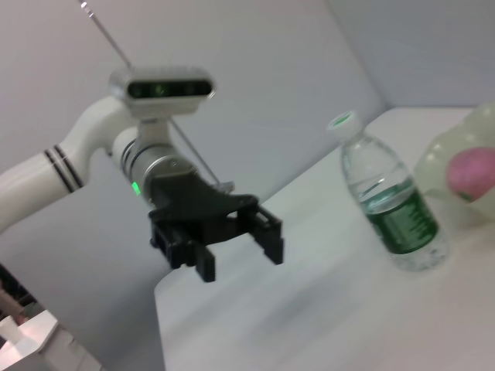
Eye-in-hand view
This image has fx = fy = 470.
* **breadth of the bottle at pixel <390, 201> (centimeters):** 6
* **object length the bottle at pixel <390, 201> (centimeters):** 18
